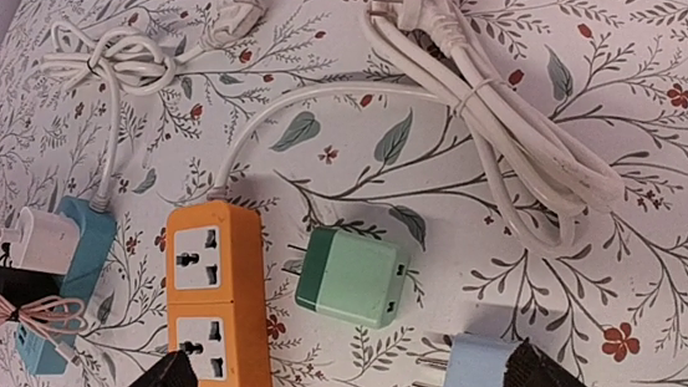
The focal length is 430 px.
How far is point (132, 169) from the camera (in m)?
0.303
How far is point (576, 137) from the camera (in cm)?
18.9
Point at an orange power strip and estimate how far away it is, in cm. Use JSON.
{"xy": [218, 322], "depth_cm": 20.3}
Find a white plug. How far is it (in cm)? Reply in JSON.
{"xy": [35, 237], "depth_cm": 23.0}
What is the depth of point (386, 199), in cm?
21.9
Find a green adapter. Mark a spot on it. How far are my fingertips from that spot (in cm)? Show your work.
Where the fingertips would meet: at (350, 375), depth ~ 9.3 cm
Green adapter: at (350, 276), depth ~ 18.7 cm
Forward = object depth - fingertip depth = 18.7 - 9.3 = 9.4 cm
Right of the fingertips ~ 0.1 cm
Down from the fingertips ~ 0.1 cm
Straight-line distance = sqrt(forward**2 + right**2 + down**2) = sqrt(9.4**2 + 0.1**2 + 0.1**2) = 9.4 cm
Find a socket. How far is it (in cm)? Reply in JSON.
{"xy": [96, 242], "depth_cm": 27.7}
